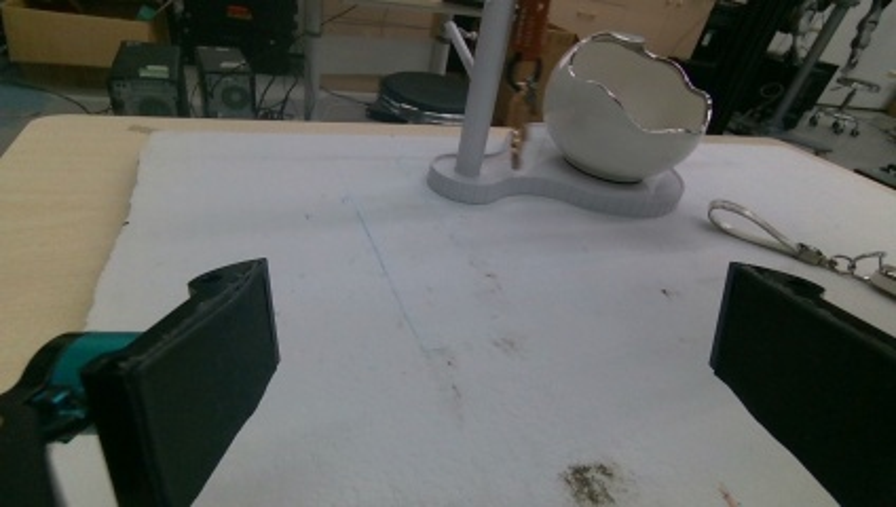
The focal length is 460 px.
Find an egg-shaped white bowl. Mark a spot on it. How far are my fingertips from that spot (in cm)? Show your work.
Where the fingertips would meet: pixel (487, 283), depth ≈ 11.4 cm
Egg-shaped white bowl: pixel (637, 100), depth ≈ 42.1 cm
Ahead = object depth - fingertip depth = 42.1 - 11.4 = 30.7 cm
Right of the fingertips ≈ 16.4 cm
Down from the fingertips ≈ -14.9 cm
Straight-line distance = sqrt(ahead^2 + right^2 + down^2) = sqrt(30.7^2 + 16.4^2 + (-14.9)^2) = 37.9 cm
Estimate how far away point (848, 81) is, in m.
3.788
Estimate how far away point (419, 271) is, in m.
0.268
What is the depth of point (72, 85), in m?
1.934
